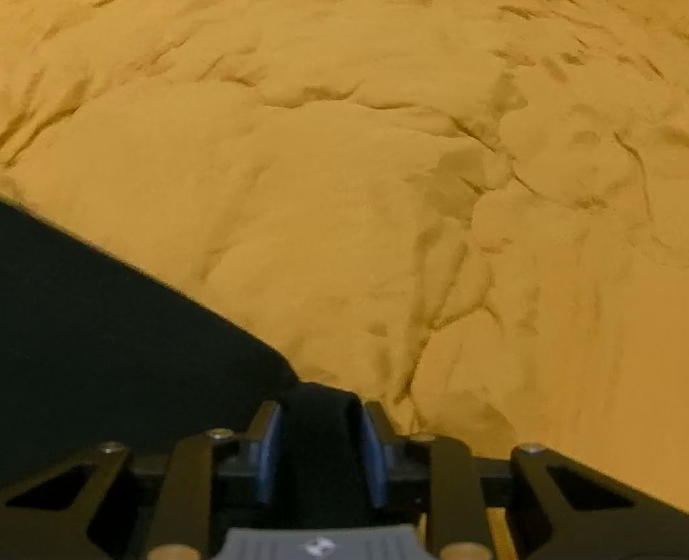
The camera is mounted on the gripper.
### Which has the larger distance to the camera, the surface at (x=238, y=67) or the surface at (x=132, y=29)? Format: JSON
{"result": "surface at (x=132, y=29)"}

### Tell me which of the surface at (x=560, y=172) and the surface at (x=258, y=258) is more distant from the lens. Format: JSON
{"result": "surface at (x=560, y=172)"}

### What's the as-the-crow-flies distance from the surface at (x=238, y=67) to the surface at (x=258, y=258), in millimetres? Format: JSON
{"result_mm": 220}

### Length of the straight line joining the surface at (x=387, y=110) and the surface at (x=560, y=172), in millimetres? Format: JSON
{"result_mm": 119}

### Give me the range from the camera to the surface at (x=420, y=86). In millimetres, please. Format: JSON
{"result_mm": 338}

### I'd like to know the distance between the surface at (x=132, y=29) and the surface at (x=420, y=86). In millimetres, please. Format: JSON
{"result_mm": 330}

